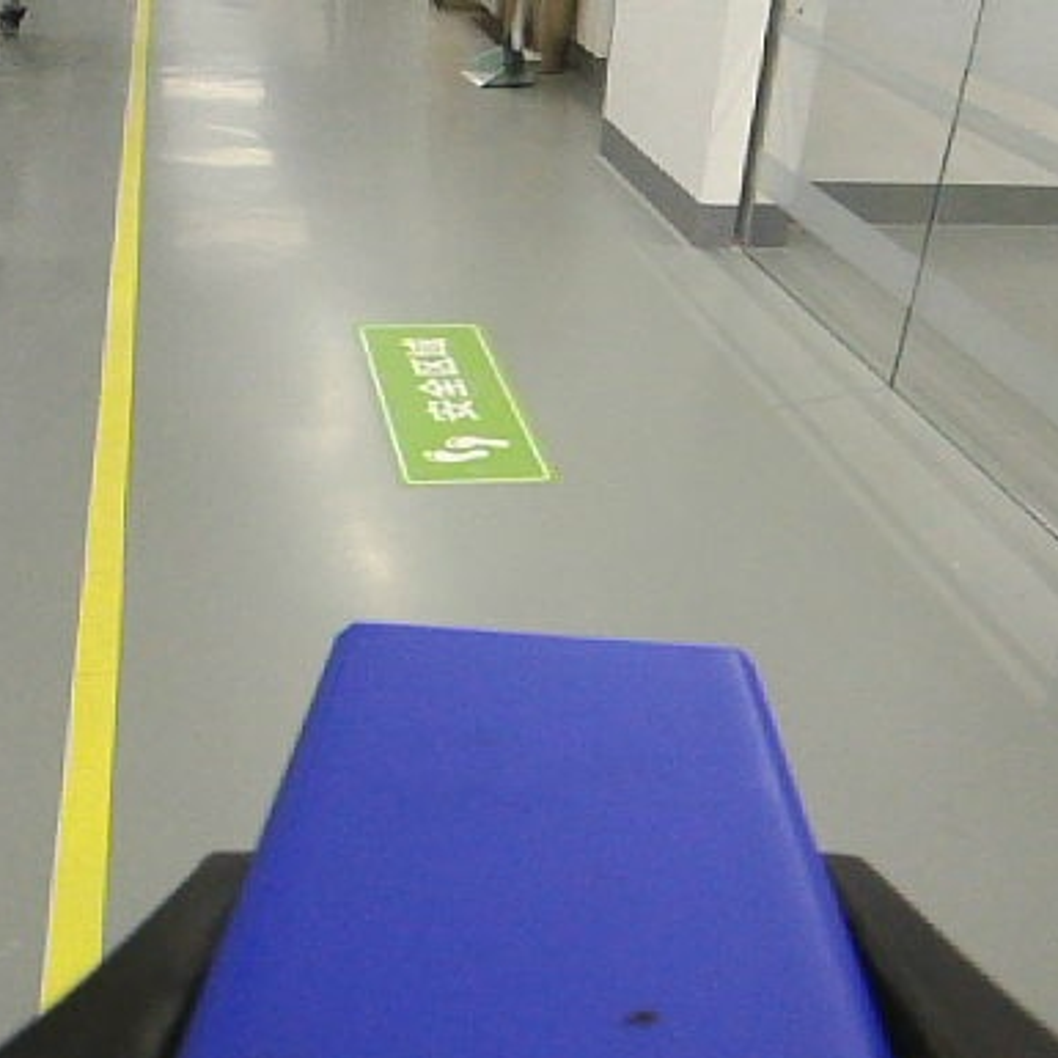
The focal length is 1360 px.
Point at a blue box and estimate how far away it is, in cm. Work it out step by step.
Location: (531, 1051)
Endpoints: (212, 971), (858, 971)
Apparent size = 858 - 212 = 646 px
Actual size ~ 4.5 cm
Depth = focal length * actual size / apparent size = 1360 * 4.5 / 646 = 9.5 cm
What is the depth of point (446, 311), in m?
3.019
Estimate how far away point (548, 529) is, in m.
2.220
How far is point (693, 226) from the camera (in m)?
3.579
